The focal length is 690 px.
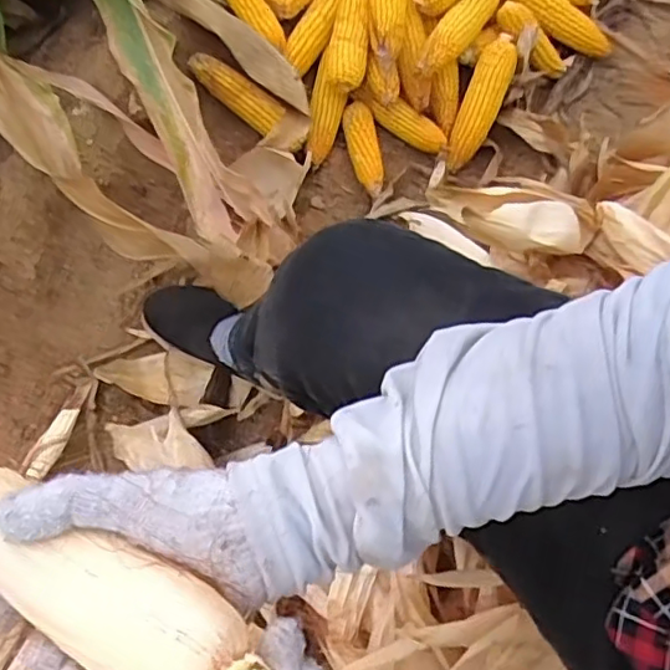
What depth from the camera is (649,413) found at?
0.334 meters

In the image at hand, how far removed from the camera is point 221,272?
762 millimetres

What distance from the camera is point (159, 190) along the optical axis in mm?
962

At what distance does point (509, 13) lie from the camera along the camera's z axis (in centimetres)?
102.3

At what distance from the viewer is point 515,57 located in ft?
3.275

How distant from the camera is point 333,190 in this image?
986 mm

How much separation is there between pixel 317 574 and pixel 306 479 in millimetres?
52

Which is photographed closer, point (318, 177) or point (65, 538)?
point (65, 538)

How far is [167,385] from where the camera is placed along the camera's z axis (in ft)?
2.867

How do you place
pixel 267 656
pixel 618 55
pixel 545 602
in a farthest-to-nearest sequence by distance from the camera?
pixel 618 55 > pixel 545 602 > pixel 267 656

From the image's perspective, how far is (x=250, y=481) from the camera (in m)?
0.356

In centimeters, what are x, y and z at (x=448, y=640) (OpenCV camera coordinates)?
(9.9, 26.7, 61.7)

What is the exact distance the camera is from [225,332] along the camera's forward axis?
32.17 inches

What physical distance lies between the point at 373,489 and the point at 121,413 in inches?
24.61

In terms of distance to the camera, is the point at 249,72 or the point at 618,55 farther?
the point at 618,55

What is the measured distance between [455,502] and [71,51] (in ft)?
2.936

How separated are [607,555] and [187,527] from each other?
0.817ft

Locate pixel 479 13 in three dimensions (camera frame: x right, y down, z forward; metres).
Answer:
(0.214, -0.478, 1.007)

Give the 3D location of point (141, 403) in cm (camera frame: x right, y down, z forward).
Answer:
(-24.8, 8.7, 89.6)

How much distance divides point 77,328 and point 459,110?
623 millimetres

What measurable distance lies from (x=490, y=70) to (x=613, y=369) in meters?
0.764

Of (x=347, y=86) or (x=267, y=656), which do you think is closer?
(x=267, y=656)

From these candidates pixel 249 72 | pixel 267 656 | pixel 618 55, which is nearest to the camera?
pixel 267 656
